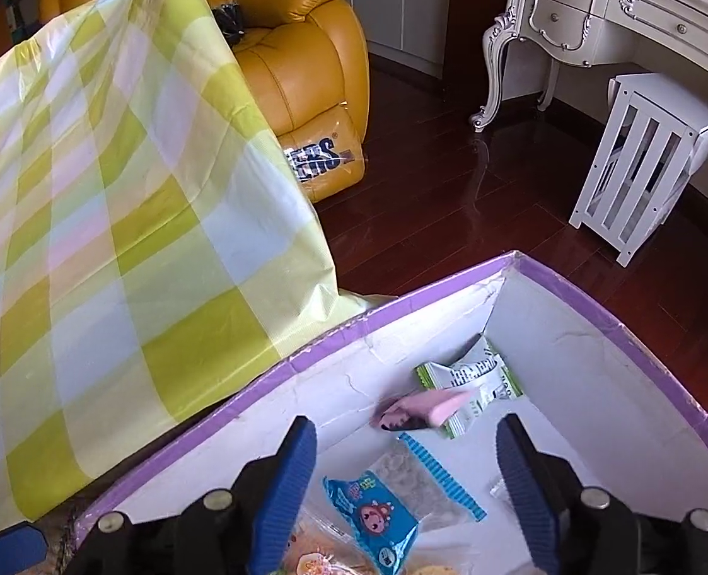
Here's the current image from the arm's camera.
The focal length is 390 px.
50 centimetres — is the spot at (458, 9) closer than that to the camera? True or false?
false
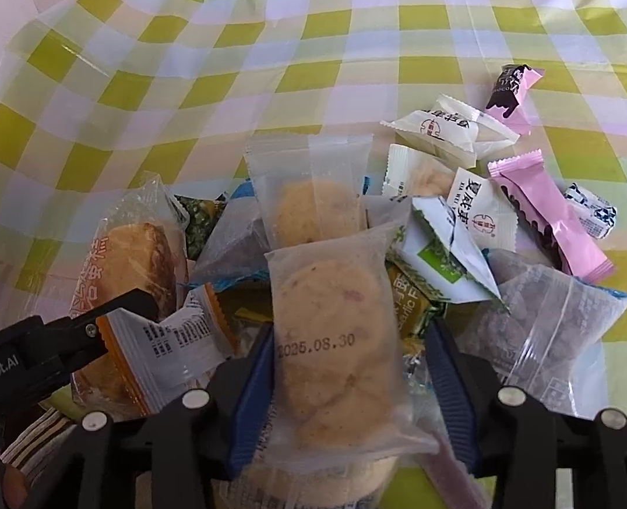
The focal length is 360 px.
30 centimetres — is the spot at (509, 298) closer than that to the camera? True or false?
true
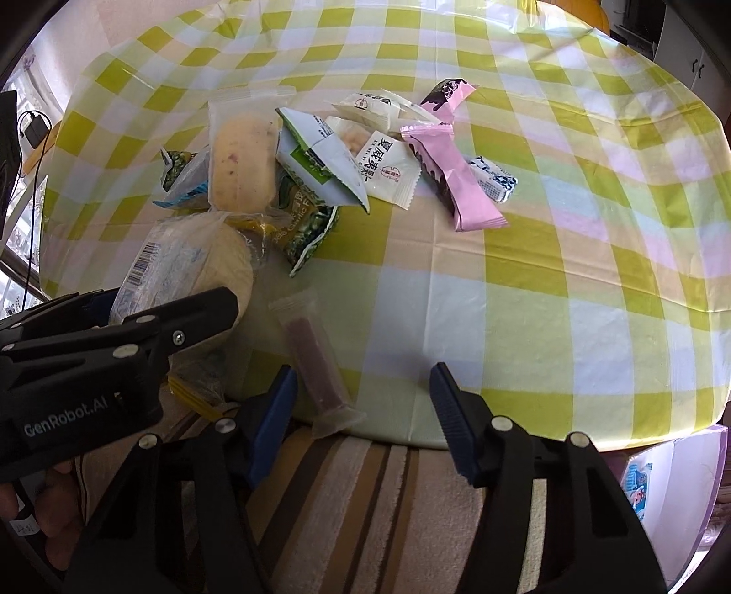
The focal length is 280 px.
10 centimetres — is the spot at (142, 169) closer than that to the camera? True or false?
false
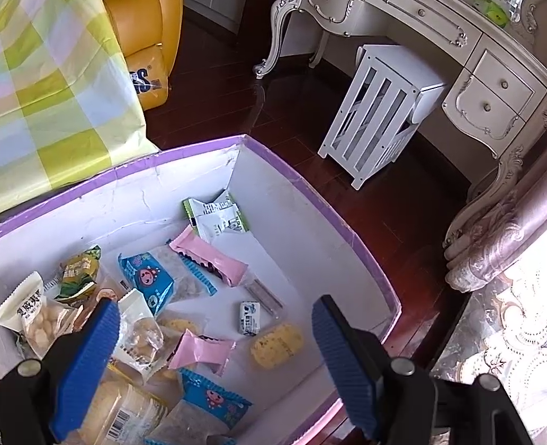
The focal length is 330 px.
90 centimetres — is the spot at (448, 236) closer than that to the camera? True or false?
false
